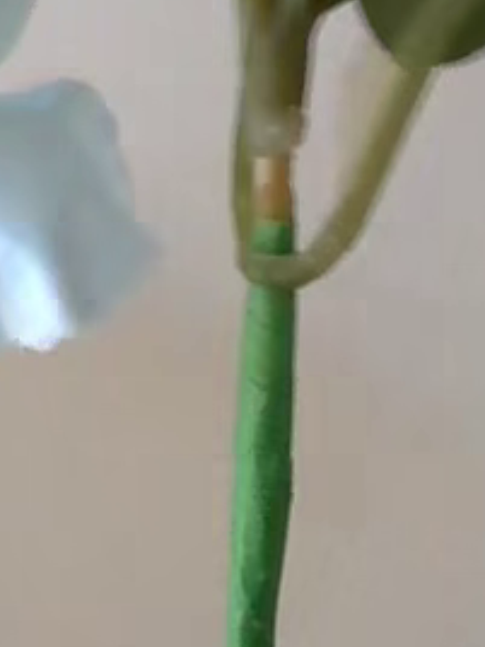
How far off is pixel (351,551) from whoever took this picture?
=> 0.280 meters.
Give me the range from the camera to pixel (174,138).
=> 0.247 meters.
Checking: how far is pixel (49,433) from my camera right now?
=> 0.267 meters.
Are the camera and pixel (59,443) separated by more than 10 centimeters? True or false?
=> True.
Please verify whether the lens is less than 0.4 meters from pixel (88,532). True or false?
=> True.
